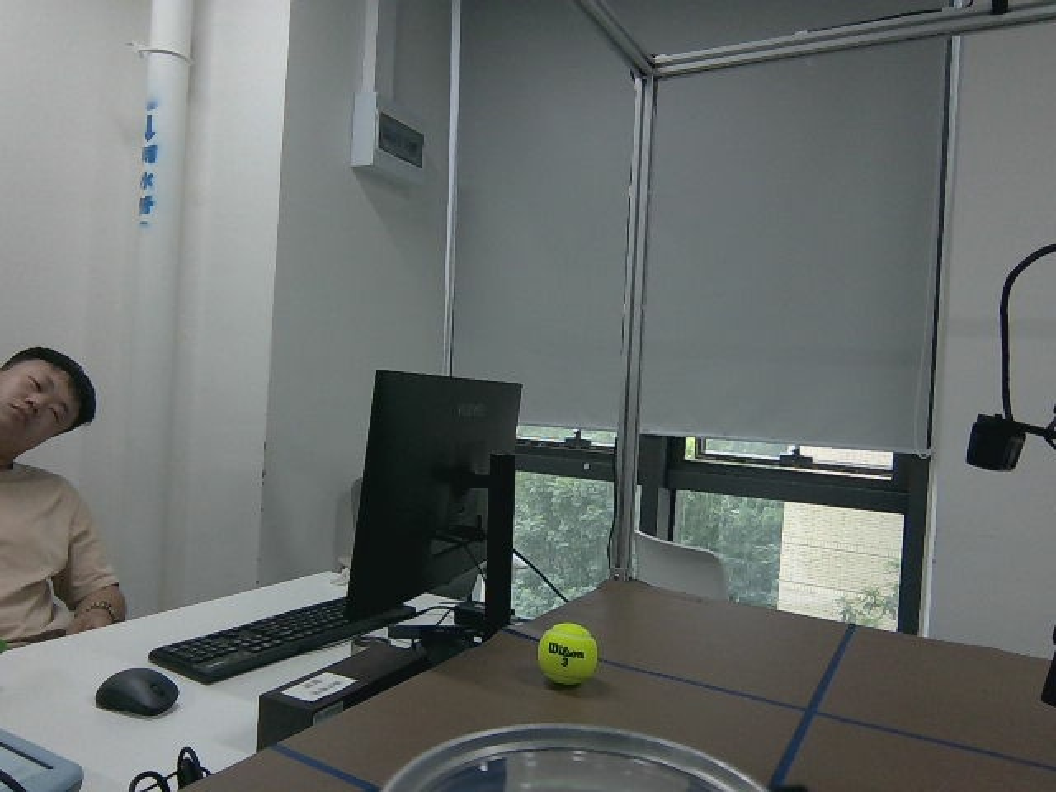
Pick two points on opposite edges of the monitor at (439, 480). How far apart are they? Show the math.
True size ~ 31.5 cm
Edge pixels: (429, 590), (450, 377)
Size in pixels = sqrt((450 - 429)**2 + (590 - 377)**2) = 214 px
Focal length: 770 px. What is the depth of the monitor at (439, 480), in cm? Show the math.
Distance from the camera = focal length * true size / size in pixels = 770 * 31.5 / 214 = 113.3 cm
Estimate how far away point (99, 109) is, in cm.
232.8
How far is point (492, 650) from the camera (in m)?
0.960
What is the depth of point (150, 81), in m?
2.338
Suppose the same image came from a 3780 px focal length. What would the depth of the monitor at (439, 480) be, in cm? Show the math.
Distance from the camera = focal length * true size / size in pixels = 3780 * 31.5 / 214 = 556.4 cm
